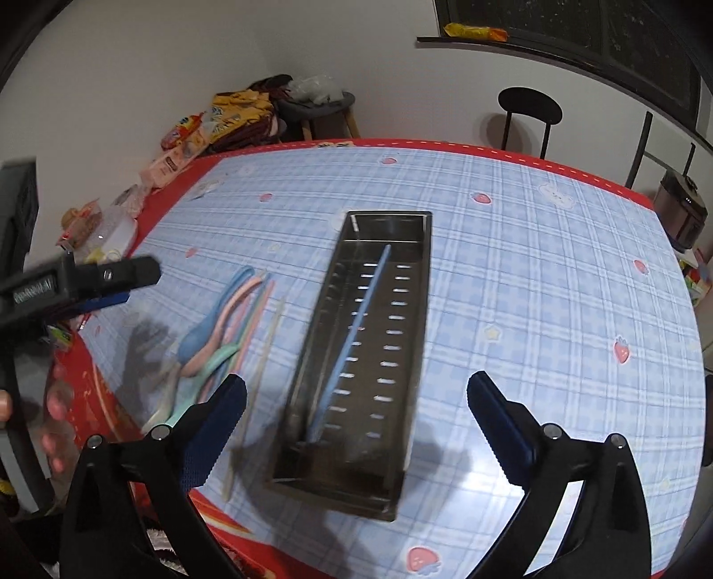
Where along the depth axis is the black stool at (528, 111), counting from the camera?
Options: 212.2 centimeters | 380.7 centimeters | 66.0 centimeters | 118.3 centimeters
Answer: 66.0 centimeters
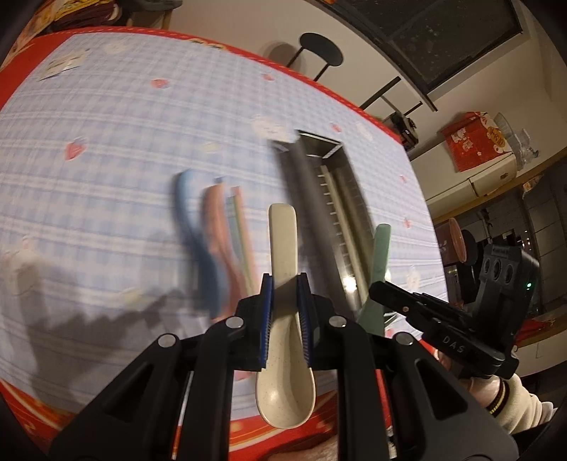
Where along the depth axis is the cream spoon at (284, 319), counting from the camera?
Options: 17.4 centimeters | 11.5 centimeters
Answer: 11.5 centimeters
